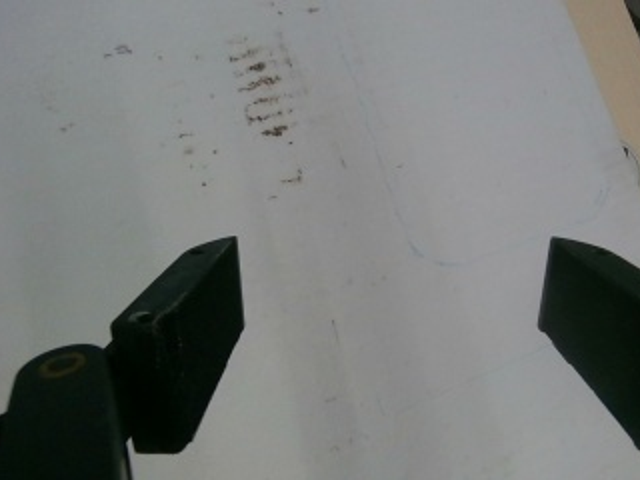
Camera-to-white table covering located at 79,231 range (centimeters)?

approximately 25 centimetres

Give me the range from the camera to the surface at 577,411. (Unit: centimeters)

approximately 28 centimetres

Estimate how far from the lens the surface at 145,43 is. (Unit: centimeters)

approximately 28 centimetres

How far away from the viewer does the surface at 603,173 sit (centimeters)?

approximately 32 centimetres

